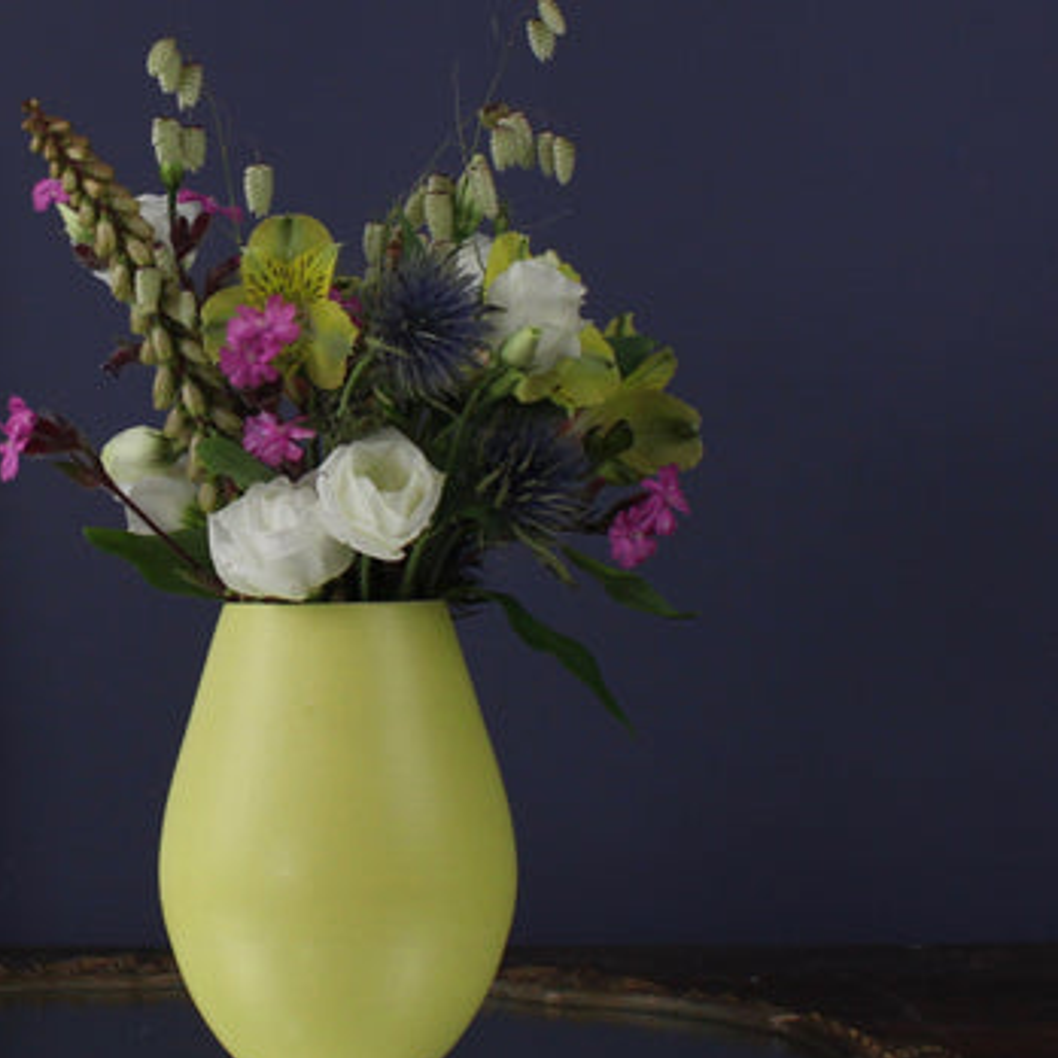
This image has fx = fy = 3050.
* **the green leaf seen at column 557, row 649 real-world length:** 8 centimetres
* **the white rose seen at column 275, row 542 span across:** 5 centimetres
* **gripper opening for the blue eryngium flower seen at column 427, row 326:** 5 centimetres
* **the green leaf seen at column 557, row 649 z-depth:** 123 centimetres
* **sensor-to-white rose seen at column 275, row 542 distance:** 113 centimetres
